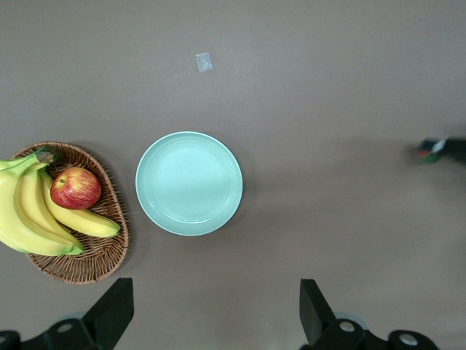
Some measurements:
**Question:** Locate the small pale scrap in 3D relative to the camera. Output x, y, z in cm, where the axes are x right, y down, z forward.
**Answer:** (-5.4, -20.2, 50.3)

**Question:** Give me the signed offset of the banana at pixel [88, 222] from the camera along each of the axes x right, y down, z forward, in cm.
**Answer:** (-26.7, 8.1, 51.0)

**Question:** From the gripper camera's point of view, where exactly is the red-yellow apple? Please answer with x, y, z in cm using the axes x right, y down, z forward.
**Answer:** (-26.5, 1.8, 46.9)

